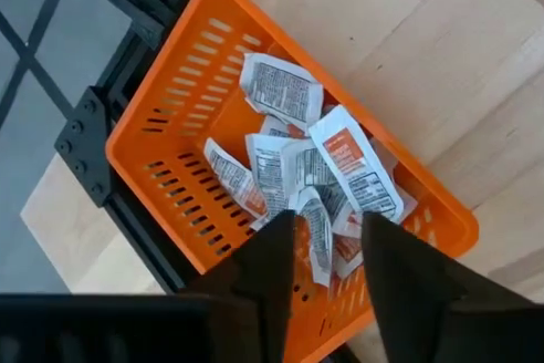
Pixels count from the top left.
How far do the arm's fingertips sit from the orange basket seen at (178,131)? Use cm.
Approx. 13.9 cm
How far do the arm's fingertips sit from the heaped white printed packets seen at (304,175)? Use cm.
Approx. 8.2 cm
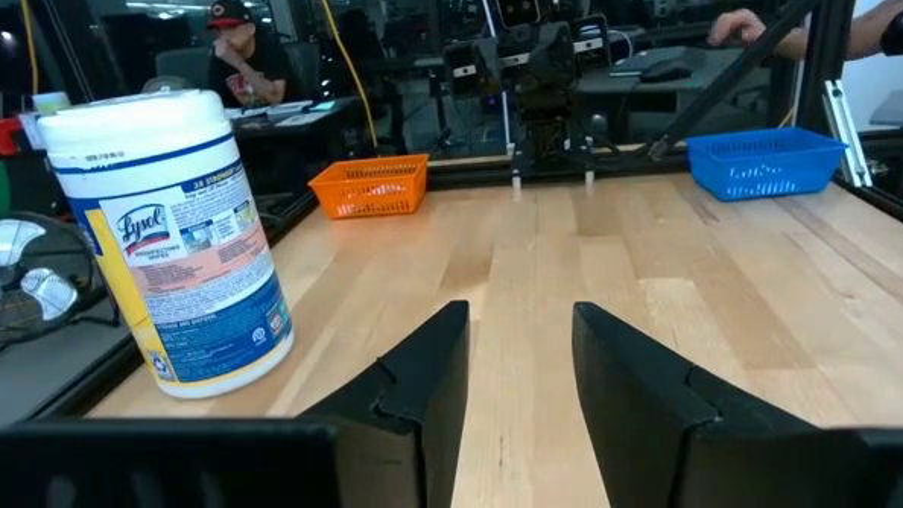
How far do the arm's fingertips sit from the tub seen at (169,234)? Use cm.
Approx. 29.7 cm
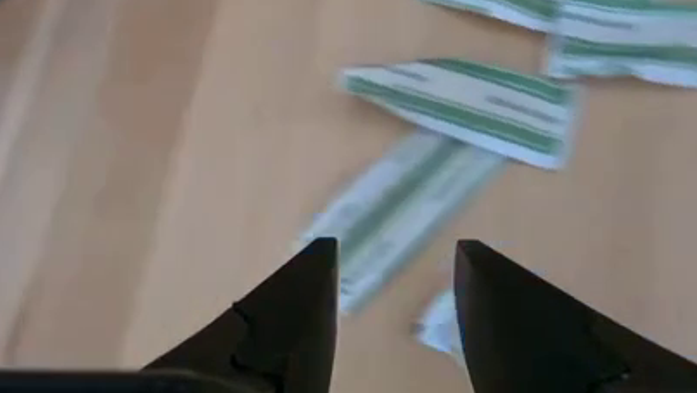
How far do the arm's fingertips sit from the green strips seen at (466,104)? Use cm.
Approx. 12.0 cm
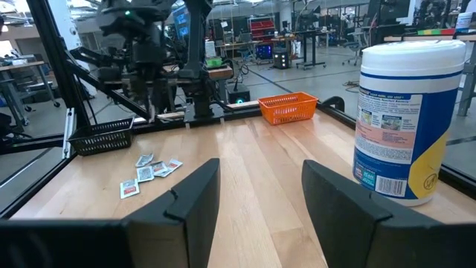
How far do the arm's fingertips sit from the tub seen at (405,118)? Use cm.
Approx. 26.6 cm
